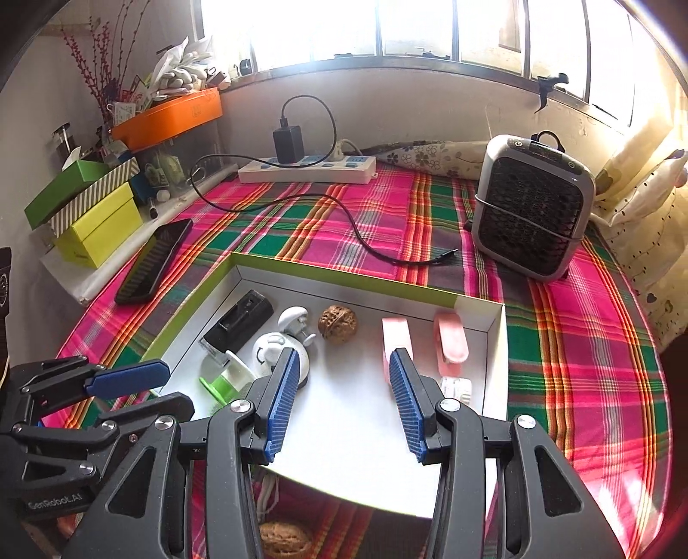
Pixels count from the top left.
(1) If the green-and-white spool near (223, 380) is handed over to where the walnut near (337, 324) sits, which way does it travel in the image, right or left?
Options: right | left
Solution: right
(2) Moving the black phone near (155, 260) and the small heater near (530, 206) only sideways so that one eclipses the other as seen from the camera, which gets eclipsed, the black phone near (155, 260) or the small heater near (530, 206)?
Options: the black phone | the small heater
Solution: the black phone
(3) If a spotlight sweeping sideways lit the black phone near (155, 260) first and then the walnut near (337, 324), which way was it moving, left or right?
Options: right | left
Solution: right
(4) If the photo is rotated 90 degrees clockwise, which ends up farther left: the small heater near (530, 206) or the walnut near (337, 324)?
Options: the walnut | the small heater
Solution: the walnut
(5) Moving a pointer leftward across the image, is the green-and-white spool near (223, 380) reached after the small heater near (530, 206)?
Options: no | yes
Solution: yes
